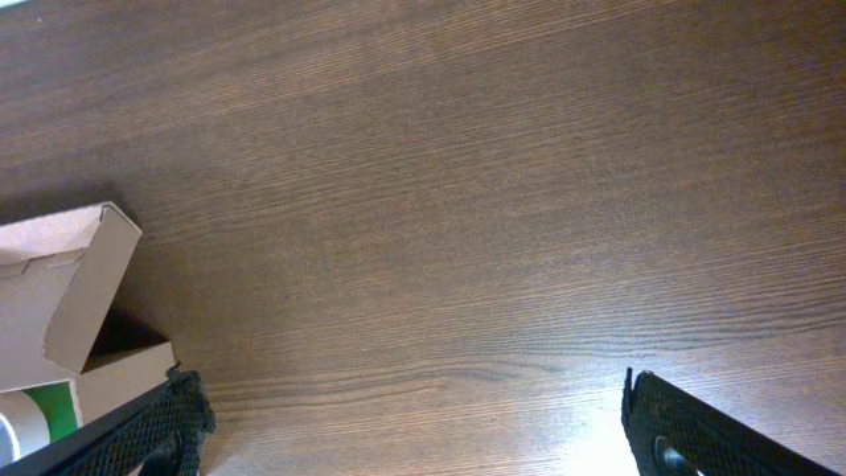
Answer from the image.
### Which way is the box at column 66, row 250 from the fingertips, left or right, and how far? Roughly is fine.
33 centimeters to the left

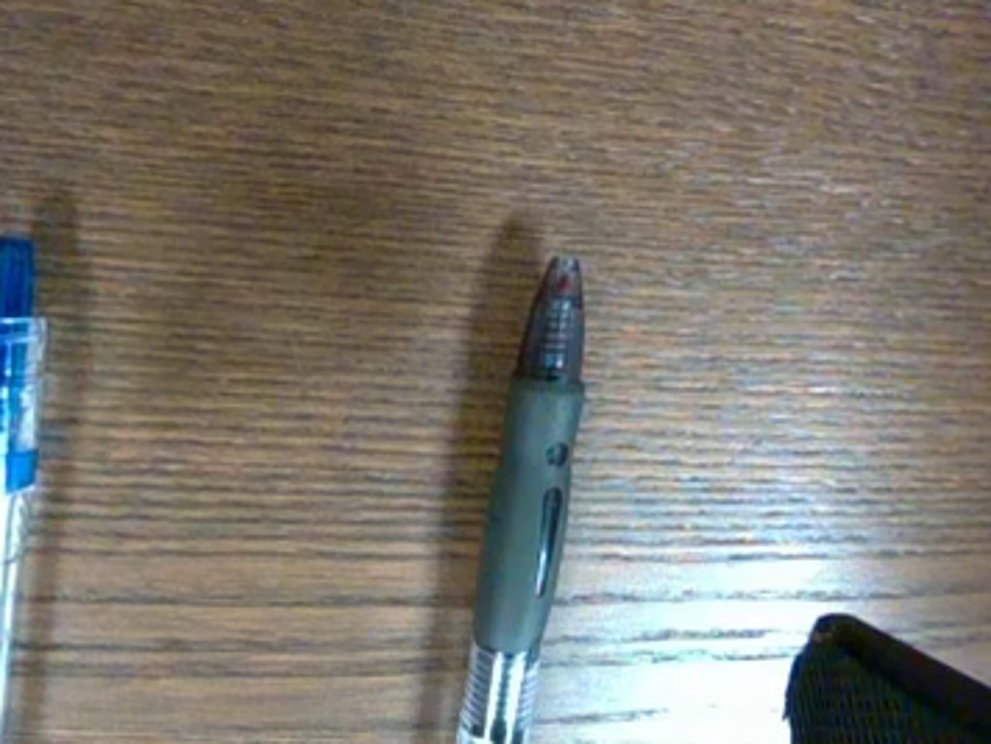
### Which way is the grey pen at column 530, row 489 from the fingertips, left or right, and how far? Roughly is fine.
2 centimeters to the right

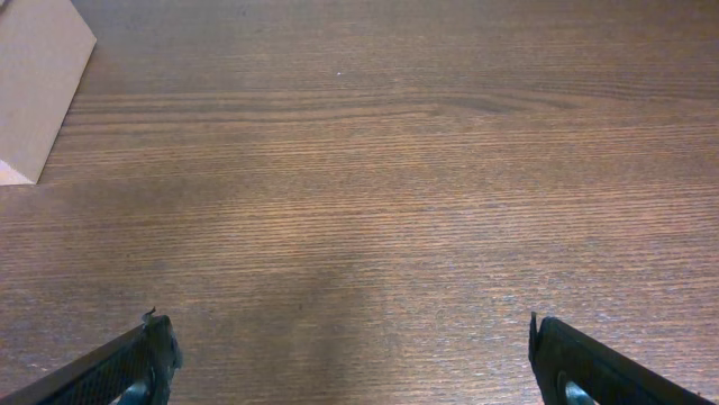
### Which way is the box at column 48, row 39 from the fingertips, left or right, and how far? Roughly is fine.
20 centimeters to the left

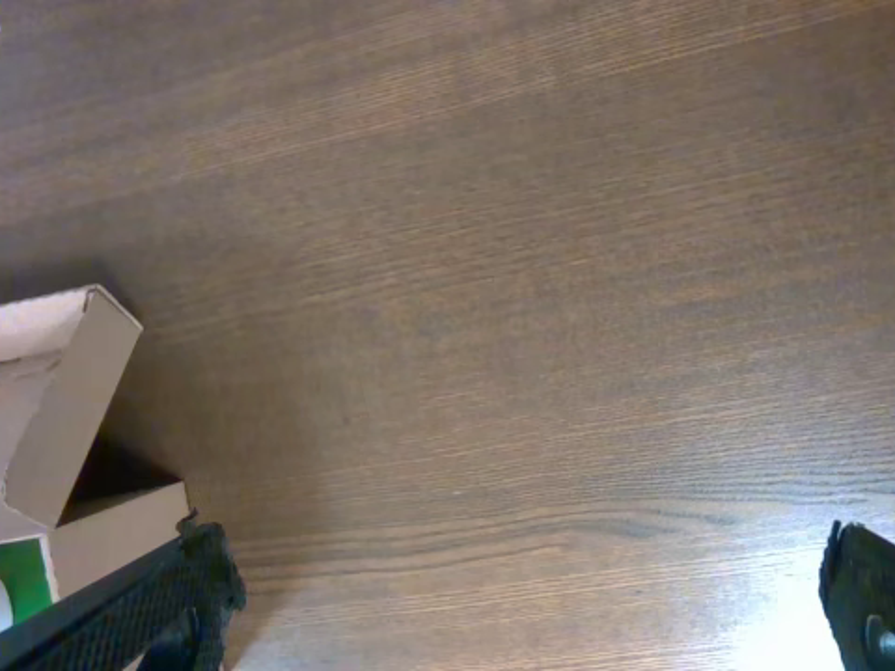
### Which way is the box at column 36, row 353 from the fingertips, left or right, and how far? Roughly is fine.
33 centimeters to the left

